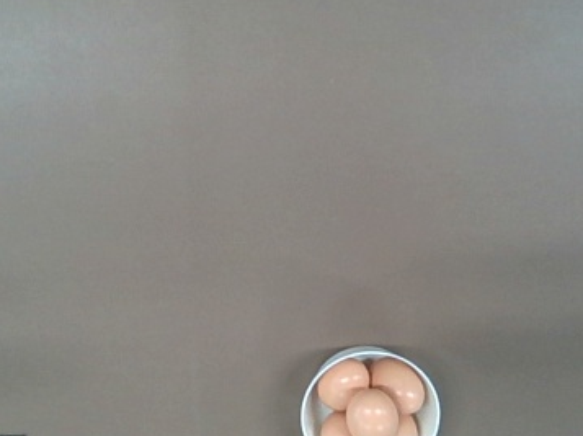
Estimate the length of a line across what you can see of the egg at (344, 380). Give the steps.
Actual span ≈ 4.8 cm
Endpoints: (324, 402), (363, 362)
Span in pixels = √((363 - 324)² + (402 - 362)²) = 56 px
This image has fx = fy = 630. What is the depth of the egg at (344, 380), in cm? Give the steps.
Depth = focal length × actual span / span in pixels = 630 × 4.8 / 56 = 54.0 cm
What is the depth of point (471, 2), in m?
0.522
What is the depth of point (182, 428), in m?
0.592
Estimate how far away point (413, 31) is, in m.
0.527
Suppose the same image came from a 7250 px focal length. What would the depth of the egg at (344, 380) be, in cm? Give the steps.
Depth = focal length × actual span / span in pixels = 7250 × 4.8 / 56 = 621.4 cm
